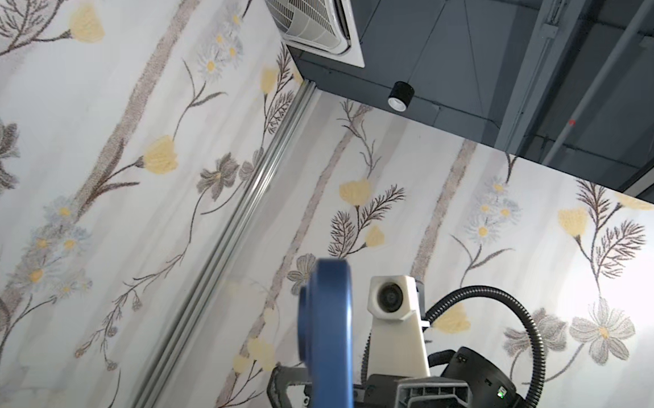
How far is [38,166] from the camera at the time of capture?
54.1 centimetres

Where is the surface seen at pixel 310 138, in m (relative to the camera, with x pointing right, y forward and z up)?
(-0.041, 1.003, 0.155)

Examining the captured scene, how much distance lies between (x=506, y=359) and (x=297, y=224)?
53.1 centimetres

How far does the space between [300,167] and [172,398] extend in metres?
0.602

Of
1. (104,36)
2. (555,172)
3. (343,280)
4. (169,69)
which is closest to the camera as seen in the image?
(343,280)

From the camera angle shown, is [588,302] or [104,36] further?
[588,302]

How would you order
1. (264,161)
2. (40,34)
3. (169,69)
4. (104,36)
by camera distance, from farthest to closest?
(264,161) → (169,69) → (104,36) → (40,34)

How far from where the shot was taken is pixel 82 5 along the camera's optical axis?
1.748 feet

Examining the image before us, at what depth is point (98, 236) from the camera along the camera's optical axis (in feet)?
2.155

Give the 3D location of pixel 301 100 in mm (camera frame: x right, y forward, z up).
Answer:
(-64, 1035, 253)

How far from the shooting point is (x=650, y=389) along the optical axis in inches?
25.86

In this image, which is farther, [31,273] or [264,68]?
[264,68]

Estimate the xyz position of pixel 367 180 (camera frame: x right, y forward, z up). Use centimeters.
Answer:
(10.1, 92.5, 5.0)

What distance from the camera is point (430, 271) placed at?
81.9cm

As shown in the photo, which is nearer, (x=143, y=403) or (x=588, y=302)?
(x=588, y=302)

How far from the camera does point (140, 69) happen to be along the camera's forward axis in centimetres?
63.3

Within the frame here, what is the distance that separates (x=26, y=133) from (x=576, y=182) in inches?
38.34

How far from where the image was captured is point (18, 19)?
1.562 feet

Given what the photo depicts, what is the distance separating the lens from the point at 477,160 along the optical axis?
87.6 centimetres

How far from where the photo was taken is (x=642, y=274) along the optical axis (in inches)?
28.41

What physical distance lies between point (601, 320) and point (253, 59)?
2.835 feet

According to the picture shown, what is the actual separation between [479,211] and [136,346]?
80.1 centimetres

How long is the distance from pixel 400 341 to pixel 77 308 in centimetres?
63.1
